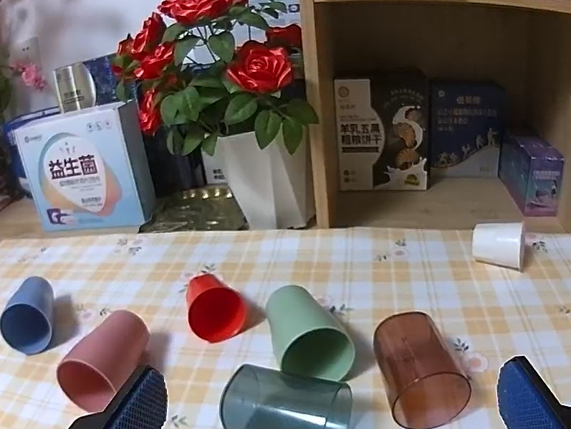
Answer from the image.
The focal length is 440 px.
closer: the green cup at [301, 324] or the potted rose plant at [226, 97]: green cup
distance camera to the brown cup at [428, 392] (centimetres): 35.8
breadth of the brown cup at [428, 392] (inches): 2.3
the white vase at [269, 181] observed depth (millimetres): 660
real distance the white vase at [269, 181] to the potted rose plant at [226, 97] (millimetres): 153
